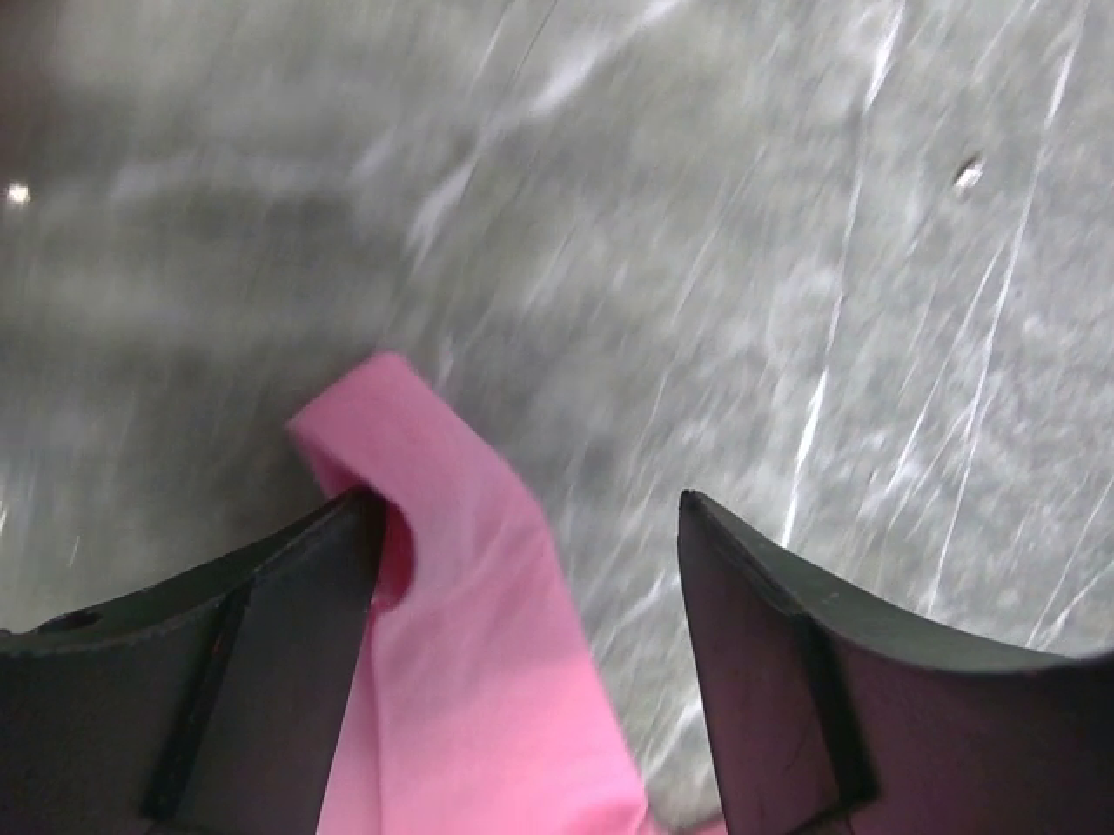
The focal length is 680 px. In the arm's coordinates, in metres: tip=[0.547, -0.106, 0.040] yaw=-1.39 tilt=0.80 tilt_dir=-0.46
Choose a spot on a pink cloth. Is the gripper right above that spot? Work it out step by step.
Pink cloth: pixel (481, 729)
Where the gripper would land: (489, 477)
Offset right in the picture ≈ -0.002 m
Offset up in the picture ≈ -0.074 m
Picture right, in the arm's axes = (cos(yaw), sin(yaw)) = (cos(-1.39), sin(-1.39)) = (0.180, -0.984)
Picture up, in the arm's axes = (-sin(yaw), cos(yaw)) = (0.984, 0.180)
Move = offset right × picture right + offset up × picture up = -0.002 × (0.180, -0.984) + (-0.074) × (0.984, 0.180) = (-0.073, -0.011) m
Target = tip + move = (0.547, -0.106) + (-0.073, -0.011) = (0.474, -0.117) m
Length of the move = √((-0.073)² + (-0.011)²) = 0.074 m
Lined up (within 0.02 m)? 0.074 ≥ 0.02, so no
